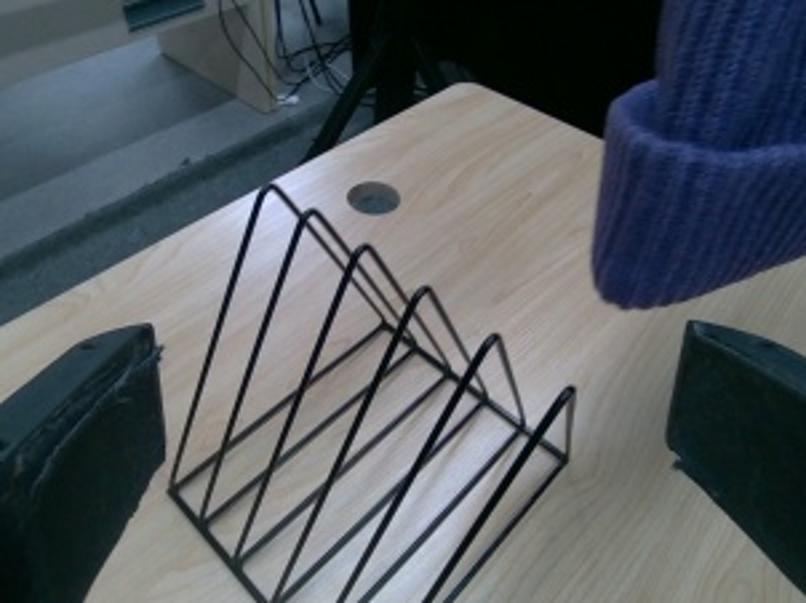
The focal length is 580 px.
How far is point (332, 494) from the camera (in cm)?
34.8
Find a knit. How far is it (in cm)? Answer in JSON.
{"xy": [761, 140], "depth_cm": 17.0}
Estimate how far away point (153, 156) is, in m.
1.571
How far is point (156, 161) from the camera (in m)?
1.559
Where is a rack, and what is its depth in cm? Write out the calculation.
Position in the image: (361, 481)
Endpoints: (207, 355), (493, 556)
Span in pixels = sqrt((493 - 207)^2 + (556 - 355)^2) = 350 px
True span ≈ 22.9 cm
Depth = focal length * true span / span in pixels = 580 * 22.9 / 350 = 37.9 cm
